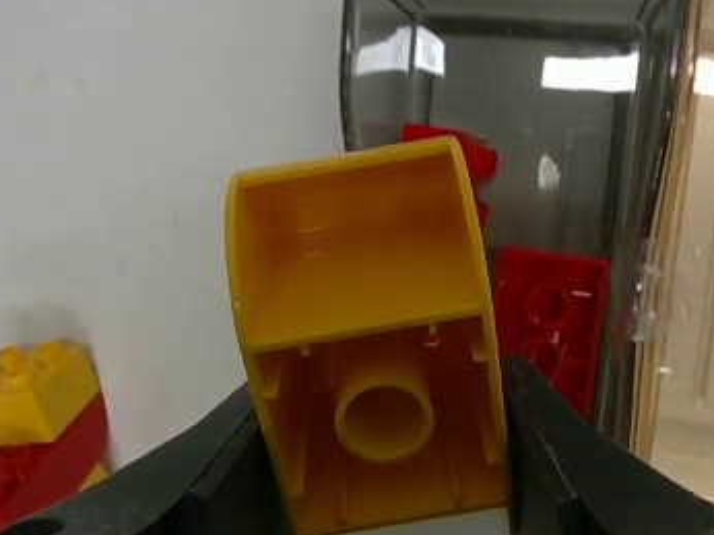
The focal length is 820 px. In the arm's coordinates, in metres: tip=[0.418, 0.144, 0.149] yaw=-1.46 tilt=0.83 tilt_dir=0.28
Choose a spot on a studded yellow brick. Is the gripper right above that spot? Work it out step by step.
Studded yellow brick: pixel (23, 399)
Spot straight below the gripper: (404, 371)
Gap right in the image ≈ -0.143 m
Gap up in the image ≈ -0.028 m
Image right, in the arm's axes = (cos(yaw), sin(yaw)) = (cos(-1.46), sin(-1.46)) = (0.111, -0.994)
Image up, in the arm's axes = (-sin(yaw), cos(yaw)) = (0.994, 0.111)
Move = gap right * image right + gap up * image up = -0.143 * (0.111, -0.994) + (-0.028) * (0.994, 0.111) = (-0.044, 0.139) m
Goal = tip + move = (0.418, 0.144) + (-0.044, 0.139) = (0.374, 0.283) m
Length of the move = sqrt((-0.044)^2 + 0.139^2) = 0.146 m
Lined up (within 0.02 m)? 0.146 >= 0.02, so no
